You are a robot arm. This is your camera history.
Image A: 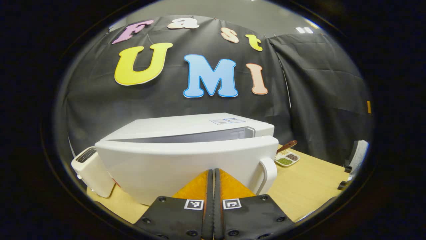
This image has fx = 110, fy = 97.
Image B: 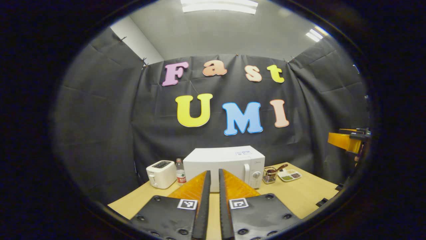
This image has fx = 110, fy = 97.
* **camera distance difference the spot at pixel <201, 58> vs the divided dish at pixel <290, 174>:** 548 mm
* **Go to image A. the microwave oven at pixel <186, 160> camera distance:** 130 mm
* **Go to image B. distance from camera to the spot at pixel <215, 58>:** 1079 mm
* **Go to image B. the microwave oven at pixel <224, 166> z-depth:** 493 mm
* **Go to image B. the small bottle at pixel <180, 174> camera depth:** 615 mm
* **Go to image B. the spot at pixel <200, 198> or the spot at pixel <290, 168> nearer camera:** the spot at pixel <200, 198>
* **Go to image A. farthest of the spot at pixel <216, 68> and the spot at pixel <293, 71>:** the spot at pixel <293, 71>
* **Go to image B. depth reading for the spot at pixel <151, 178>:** 508 mm
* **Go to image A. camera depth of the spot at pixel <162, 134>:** 191 mm
